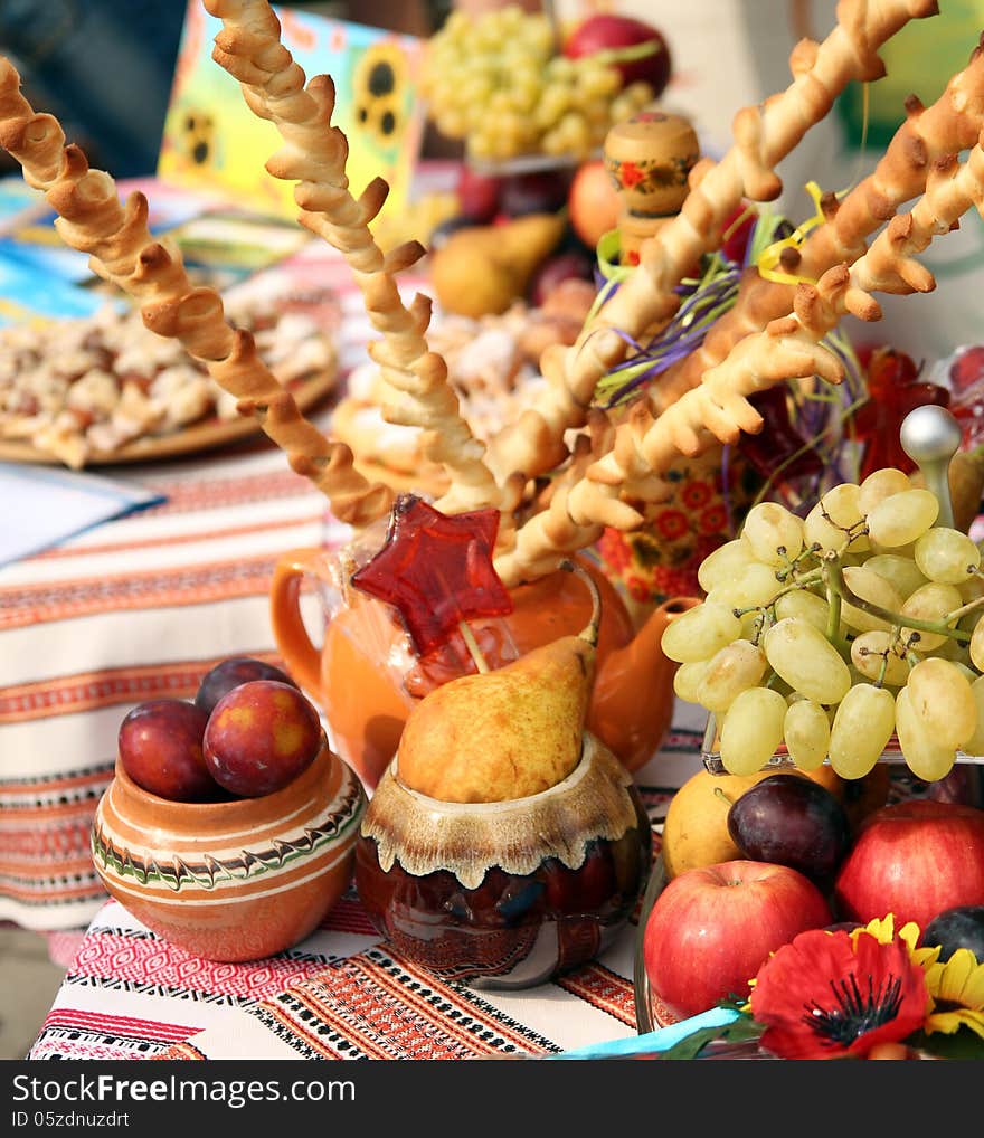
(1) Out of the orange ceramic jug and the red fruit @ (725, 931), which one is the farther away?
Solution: orange ceramic jug
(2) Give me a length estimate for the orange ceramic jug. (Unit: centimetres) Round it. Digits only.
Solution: 18
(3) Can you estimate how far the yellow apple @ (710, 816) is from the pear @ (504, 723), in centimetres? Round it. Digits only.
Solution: 9
